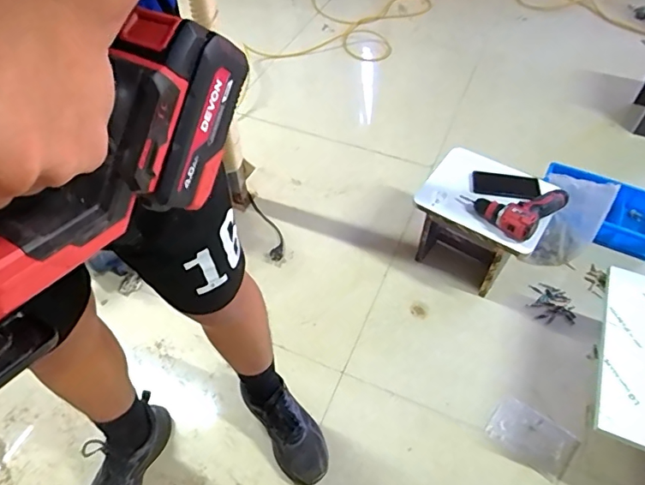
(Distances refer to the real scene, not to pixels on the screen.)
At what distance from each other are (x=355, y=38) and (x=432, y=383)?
1586 mm

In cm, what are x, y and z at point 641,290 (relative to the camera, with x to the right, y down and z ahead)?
(70.8, 10.6, 108.4)

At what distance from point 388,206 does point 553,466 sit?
32.17 inches

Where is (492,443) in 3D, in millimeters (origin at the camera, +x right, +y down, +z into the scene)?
(380, 447, 1085)

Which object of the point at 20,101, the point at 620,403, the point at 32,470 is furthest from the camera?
the point at 32,470

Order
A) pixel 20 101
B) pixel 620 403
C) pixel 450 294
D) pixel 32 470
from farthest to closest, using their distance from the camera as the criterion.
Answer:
pixel 450 294, pixel 32 470, pixel 620 403, pixel 20 101

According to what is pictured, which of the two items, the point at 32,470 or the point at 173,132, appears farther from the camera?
the point at 32,470

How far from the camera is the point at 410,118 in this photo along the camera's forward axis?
2029 mm

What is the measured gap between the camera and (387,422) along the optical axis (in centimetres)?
112.4

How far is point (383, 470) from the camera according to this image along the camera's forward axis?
3.458ft

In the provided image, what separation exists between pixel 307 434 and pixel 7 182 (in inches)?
37.62

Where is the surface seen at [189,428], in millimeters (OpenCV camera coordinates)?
(-304, 425, 1113)

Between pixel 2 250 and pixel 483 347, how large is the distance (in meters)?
1.156

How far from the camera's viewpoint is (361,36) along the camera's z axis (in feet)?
7.068

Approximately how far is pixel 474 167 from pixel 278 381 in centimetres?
73.9

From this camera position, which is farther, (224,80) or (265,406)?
(265,406)

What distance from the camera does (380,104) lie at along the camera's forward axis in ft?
6.992

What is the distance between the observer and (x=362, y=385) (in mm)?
1178

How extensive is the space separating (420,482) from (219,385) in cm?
50.5

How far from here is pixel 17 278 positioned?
246mm

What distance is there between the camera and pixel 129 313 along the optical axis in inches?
50.89

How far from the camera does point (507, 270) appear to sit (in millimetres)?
1390
